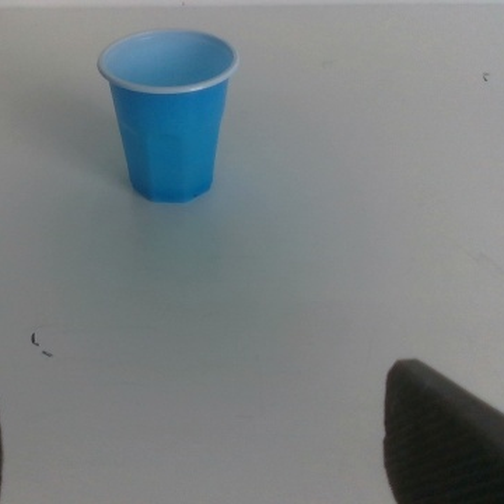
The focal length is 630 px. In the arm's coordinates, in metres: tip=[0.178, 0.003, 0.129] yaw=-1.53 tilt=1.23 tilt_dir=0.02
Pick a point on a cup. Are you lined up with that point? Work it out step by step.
Cup: pixel (165, 115)
Spot straight below the gripper: below the picture
Gap right in the picture ≈ -0.005 m
Gap up in the picture ≈ 0.223 m
Picture right, in the arm's axes = (cos(yaw), sin(yaw)) = (cos(-1.53), sin(-1.53)) = (0.041, -0.999)
Picture up, in the arm's axes = (-sin(yaw), cos(yaw)) = (0.999, 0.041)
Move = gap right × picture right + gap up × picture up = -0.005 × (0.041, -0.999) + 0.223 × (0.999, 0.041) = (0.223, 0.014) m
Goal = tip + move = (0.178, 0.003) + (0.223, 0.014) = (0.401, 0.017) m
Length of the move = √(0.223² + 0.014²) = 0.223 m
Lined up (within 0.02 m)? 0.223 ≥ 0.02, so no
